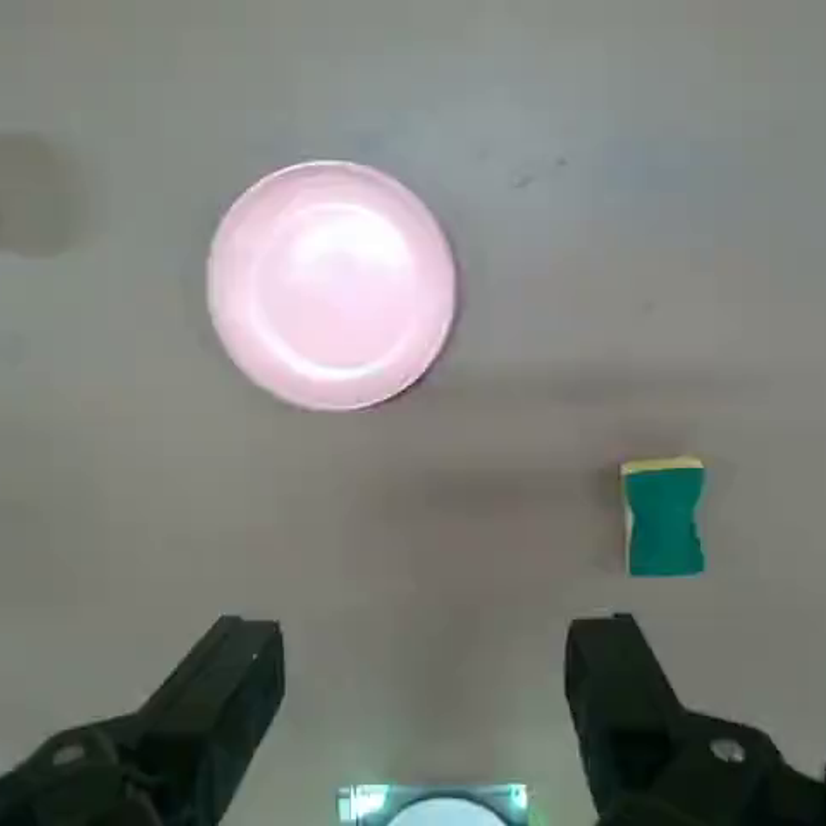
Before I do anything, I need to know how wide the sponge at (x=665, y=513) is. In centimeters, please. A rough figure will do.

6 centimetres

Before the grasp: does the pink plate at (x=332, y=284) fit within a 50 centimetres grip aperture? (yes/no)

Yes

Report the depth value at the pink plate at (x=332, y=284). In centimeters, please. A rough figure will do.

56 centimetres

